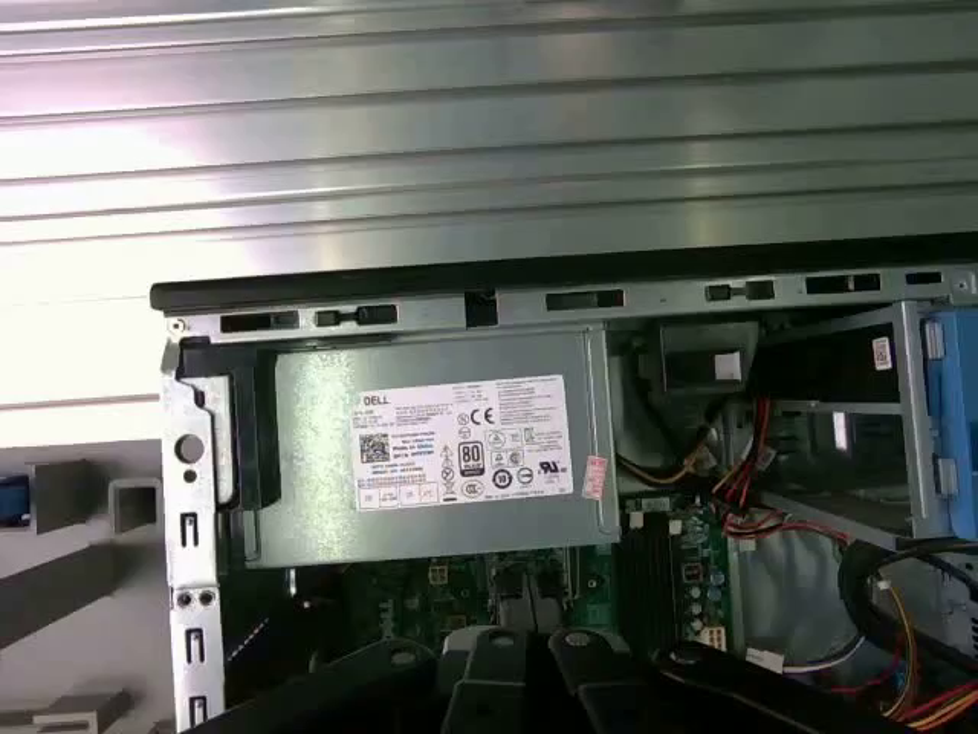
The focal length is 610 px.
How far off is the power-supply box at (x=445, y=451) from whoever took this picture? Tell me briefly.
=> 21.5 centimetres or so.
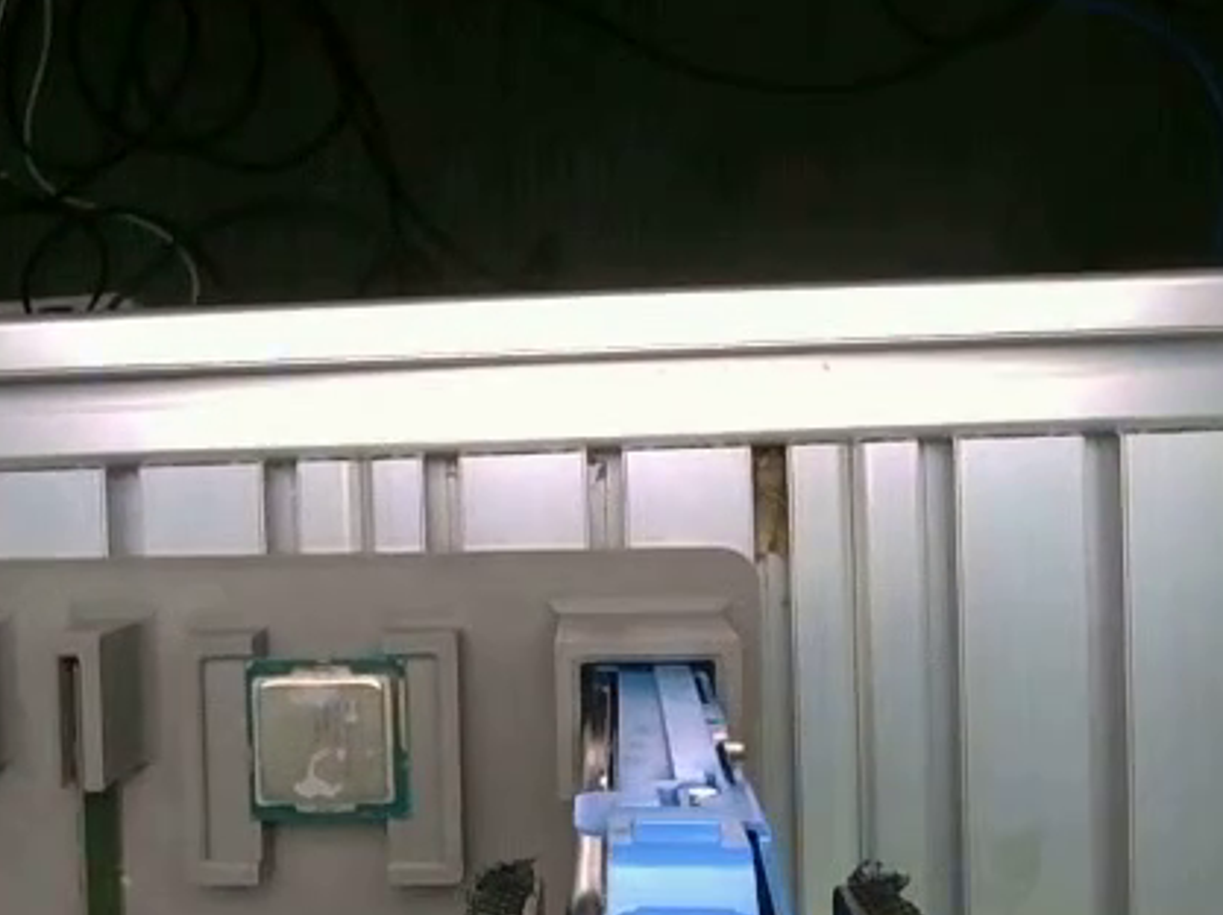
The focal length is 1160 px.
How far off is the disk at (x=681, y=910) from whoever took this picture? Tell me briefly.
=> 12.3 centimetres or so.
